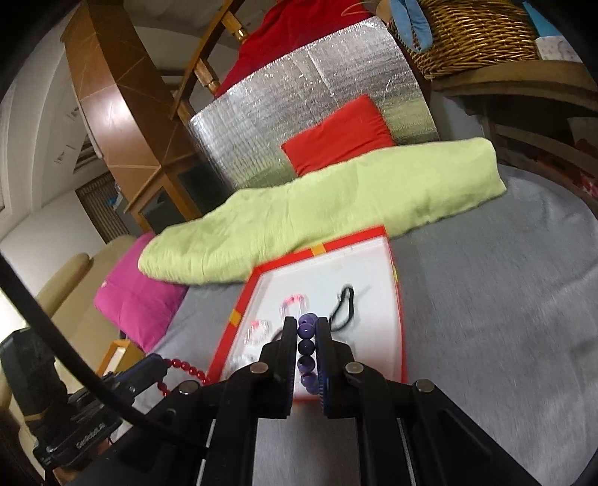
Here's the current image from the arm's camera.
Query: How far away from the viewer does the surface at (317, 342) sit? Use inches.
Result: 4.1
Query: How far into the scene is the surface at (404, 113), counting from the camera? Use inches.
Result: 26.4
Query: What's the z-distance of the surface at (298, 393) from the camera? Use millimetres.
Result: 213
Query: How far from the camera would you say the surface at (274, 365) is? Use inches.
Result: 3.3
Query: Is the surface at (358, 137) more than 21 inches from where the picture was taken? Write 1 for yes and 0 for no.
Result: 1
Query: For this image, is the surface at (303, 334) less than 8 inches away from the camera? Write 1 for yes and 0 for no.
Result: 1
